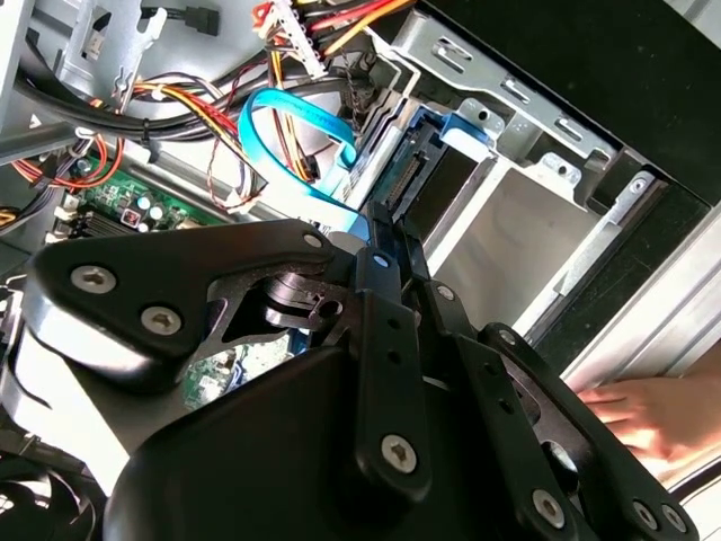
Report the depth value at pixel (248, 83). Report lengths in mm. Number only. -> 224
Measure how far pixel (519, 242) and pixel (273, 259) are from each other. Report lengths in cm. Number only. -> 17.0
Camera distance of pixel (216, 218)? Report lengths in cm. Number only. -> 30.9
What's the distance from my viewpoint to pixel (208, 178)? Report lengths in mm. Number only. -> 301
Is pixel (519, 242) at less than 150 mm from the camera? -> No
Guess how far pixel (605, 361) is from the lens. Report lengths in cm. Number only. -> 39.3
